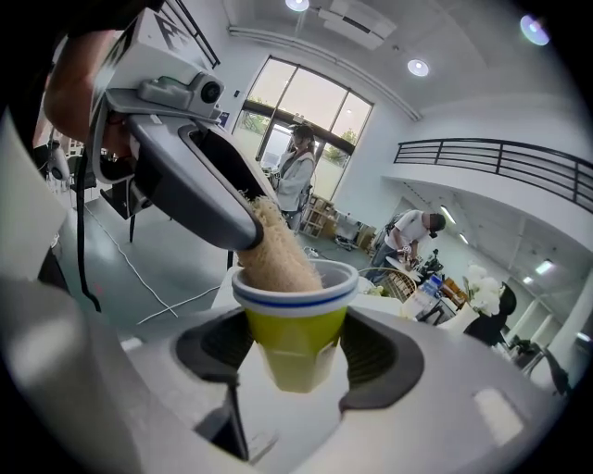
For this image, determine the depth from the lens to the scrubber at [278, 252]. 3.0 in, roughly.
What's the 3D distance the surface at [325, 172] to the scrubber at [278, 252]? roughly 174.5 in
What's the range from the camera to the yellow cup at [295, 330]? Roughly 2.1 in from the viewpoint.
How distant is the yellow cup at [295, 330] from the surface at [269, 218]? Looks like 2.4 in.
